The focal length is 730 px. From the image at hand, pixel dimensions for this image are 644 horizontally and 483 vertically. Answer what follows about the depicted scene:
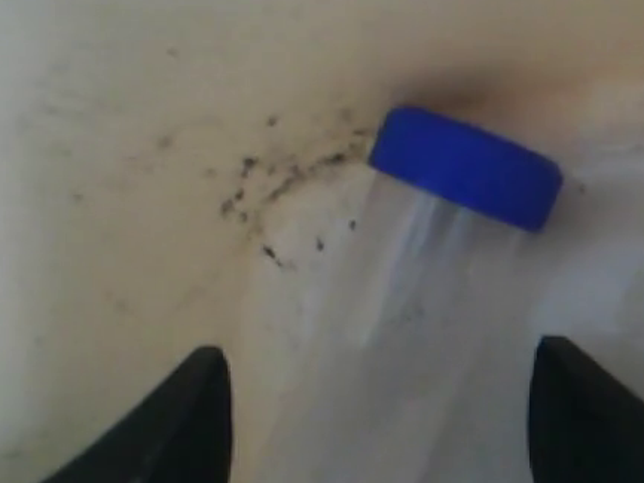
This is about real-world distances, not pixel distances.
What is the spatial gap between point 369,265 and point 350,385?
0.027m

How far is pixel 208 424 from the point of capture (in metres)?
0.093

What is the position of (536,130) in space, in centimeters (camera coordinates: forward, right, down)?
(14.3, 4.3, -2.2)

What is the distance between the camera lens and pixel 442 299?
153mm

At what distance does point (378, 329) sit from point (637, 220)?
0.057 m

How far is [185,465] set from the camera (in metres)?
0.084

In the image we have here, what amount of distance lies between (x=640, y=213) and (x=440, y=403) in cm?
5.5

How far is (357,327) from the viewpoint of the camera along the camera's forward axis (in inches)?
6.28

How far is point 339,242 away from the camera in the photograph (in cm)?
16.1

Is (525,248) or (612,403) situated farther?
(525,248)

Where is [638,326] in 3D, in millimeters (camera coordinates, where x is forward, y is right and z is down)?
(134, 59, 16)

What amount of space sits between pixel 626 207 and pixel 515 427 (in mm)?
54

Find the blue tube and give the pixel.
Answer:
(463, 171)

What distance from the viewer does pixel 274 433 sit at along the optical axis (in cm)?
16.5

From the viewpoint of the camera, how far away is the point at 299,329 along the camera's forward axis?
6.46 inches

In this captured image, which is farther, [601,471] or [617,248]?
[617,248]

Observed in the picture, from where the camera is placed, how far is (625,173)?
0.137m
